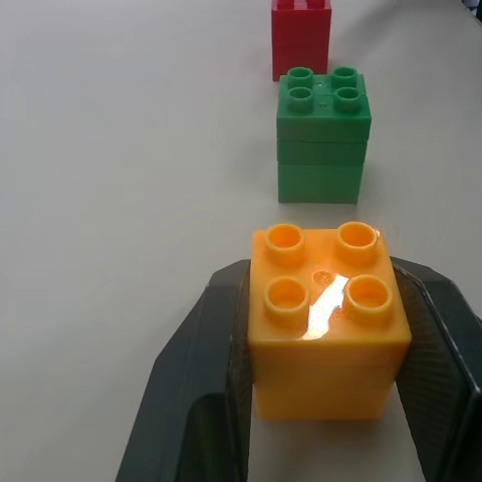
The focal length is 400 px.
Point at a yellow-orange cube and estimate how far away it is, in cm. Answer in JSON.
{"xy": [324, 317], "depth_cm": 7.6}
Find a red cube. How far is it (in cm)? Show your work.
Location: (301, 34)
Edges: (271, 40), (328, 40)
Span in the image = 328 - 271 = 57 px
Actual span ~ 2.9 cm
Distance from the camera = focal length * actual span / span in the image = 400 * 2.9 / 57 = 20.4 cm
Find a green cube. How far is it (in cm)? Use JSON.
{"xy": [320, 137], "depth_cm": 13.0}
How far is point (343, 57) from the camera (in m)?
0.224
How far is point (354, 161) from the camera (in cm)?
13.5
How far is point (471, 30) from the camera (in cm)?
25.4
